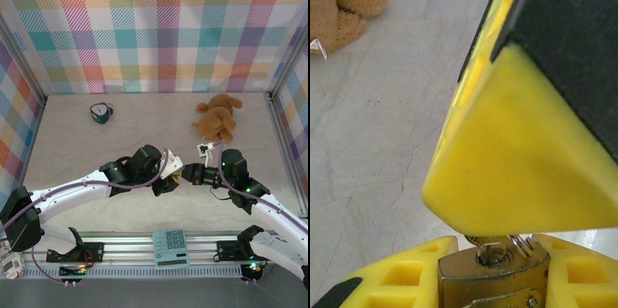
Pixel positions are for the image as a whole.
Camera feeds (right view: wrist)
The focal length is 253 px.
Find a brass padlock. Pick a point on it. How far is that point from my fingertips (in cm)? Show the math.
Where the fingertips would meet: pixel (492, 250), depth ≈ 9.3 cm
Brass padlock: pixel (494, 285), depth ≈ 6.4 cm
Forward = object depth - fingertip depth = 6.4 - 9.3 = -2.9 cm
Right of the fingertips ≈ 0.0 cm
Down from the fingertips ≈ -0.2 cm
Distance = √(forward² + right² + down²) = √((-2.9)² + 0.0² + (-0.2)²) = 2.9 cm
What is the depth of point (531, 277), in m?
0.066
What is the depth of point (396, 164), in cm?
28.0
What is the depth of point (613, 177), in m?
0.035
